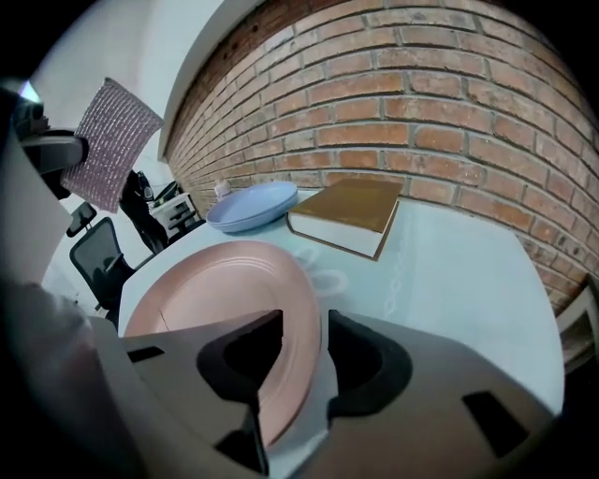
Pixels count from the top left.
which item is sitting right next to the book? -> The blue plate is right next to the book.
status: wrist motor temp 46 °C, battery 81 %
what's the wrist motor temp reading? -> The wrist motor temp is 46 °C.
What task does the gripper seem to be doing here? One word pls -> Grasping
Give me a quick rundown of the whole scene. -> A gripper with black fingertips is at a pink plate on a pale table, with a blue plate and a brown book further back. A brick wall runs behind the table. On the left there's a pinkish-purple textured cloth held up, with an office chair in the background.
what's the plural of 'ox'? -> The plural of 'ox' is 'oxen'.
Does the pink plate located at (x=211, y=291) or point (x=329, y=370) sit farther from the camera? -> the pink plate located at (x=211, y=291)
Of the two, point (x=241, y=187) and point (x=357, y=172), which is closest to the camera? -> point (x=357, y=172)
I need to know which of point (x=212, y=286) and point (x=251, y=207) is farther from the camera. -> point (x=251, y=207)
